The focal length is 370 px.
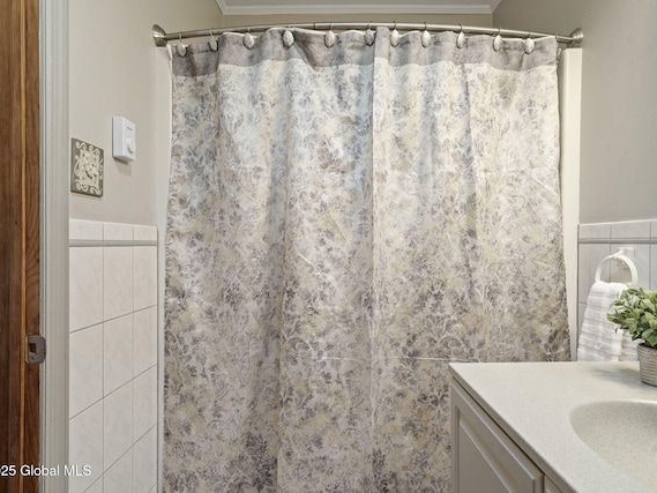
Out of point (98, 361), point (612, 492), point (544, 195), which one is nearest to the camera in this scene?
point (612, 492)

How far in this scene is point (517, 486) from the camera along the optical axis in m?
0.65

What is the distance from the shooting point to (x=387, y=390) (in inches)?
57.1

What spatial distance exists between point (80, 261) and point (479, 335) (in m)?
1.36

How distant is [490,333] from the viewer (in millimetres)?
1446

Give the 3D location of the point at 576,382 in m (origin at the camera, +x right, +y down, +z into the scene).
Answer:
(0.58, 0.32, 0.84)

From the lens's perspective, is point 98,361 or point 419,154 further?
point 419,154

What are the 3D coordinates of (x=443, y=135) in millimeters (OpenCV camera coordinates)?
(449, -429, 1410)

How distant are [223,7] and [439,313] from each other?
2.08 meters

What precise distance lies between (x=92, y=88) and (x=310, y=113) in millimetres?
710

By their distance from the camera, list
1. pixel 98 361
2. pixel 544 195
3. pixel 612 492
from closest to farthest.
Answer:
pixel 612 492 → pixel 98 361 → pixel 544 195

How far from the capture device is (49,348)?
933 mm

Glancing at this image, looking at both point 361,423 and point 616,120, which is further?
point 361,423

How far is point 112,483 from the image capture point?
123 cm

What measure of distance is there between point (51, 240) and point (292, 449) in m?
1.10

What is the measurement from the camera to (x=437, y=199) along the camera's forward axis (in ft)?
4.68

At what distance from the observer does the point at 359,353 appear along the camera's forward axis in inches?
57.2

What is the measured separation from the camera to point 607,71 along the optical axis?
1.23m

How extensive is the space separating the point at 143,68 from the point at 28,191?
73cm

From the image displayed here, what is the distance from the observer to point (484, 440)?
2.59ft

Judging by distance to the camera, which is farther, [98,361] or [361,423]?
[361,423]

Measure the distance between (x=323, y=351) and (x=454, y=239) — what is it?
67cm

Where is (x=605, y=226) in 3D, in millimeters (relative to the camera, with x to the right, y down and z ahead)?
(941, -66, 1212)
